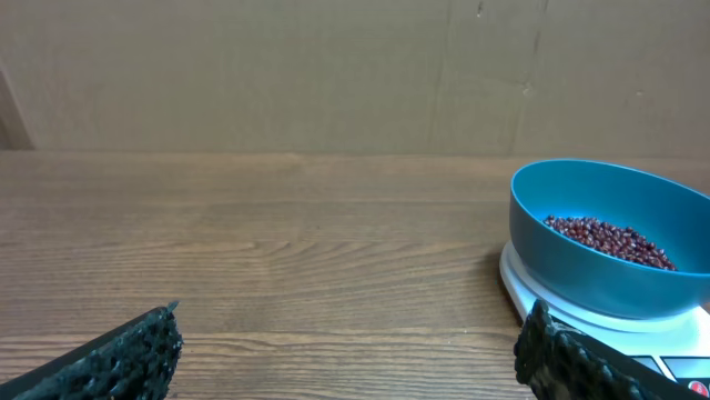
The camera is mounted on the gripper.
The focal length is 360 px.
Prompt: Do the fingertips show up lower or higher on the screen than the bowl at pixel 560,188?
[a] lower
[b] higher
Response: a

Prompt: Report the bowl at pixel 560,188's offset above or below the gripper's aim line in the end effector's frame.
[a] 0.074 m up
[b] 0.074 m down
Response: b

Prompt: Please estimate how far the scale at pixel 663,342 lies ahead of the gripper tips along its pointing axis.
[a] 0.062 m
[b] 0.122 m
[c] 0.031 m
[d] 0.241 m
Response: b

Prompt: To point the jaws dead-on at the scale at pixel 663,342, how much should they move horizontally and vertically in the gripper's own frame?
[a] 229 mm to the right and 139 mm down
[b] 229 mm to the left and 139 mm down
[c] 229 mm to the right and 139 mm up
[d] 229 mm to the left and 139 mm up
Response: a

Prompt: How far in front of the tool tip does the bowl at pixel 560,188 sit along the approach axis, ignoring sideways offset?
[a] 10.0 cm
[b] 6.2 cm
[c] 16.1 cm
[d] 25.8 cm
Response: d

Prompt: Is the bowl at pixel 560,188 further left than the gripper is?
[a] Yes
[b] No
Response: b

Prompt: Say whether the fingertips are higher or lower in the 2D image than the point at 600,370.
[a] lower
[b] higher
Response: b

